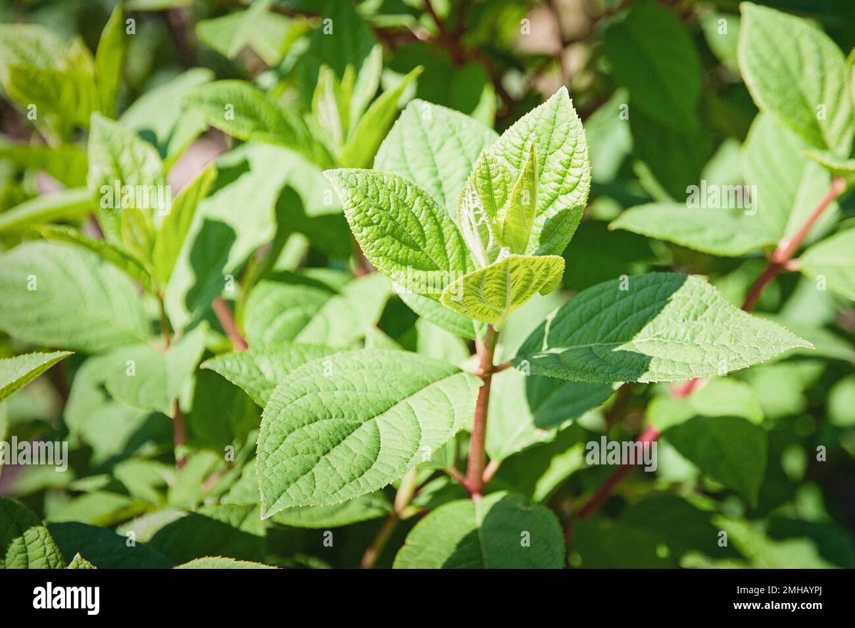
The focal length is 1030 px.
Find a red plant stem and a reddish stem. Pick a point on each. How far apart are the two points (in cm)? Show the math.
Red plant stem: at (746, 305), depth: about 34.2 cm
Reddish stem: at (228, 324), depth: about 36.5 cm
Difference across the image: about 17.7 cm
Depth difference = 36.5 - 34.2 = 2.3 cm
Straight-line distance = sqrt(difference across the image^2 + depth difference^2) = sqrt(17.7^2 + 2.3^2) = 17.8 cm
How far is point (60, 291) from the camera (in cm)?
34.2
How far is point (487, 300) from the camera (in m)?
0.254
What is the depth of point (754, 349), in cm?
24.5
